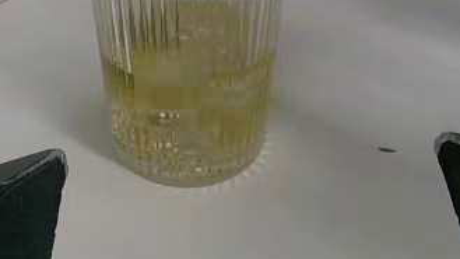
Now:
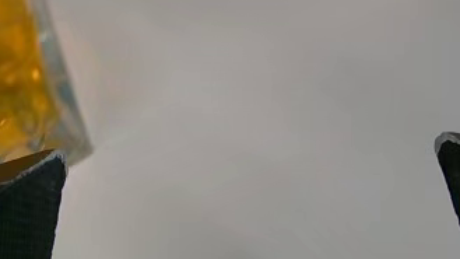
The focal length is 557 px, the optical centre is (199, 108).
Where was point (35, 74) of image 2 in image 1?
out of view
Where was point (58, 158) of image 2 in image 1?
on the gripper
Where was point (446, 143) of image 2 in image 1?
on the gripper
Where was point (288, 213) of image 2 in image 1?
out of view
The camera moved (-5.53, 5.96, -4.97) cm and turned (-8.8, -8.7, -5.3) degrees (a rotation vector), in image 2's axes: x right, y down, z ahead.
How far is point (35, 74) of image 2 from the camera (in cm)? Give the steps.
Match in image 1: out of view, so can't triangulate
Depth: about 17.8 cm
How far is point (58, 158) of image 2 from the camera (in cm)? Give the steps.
Match in image 1: it moves with the camera, so can't triangulate
Depth: about 9.9 cm
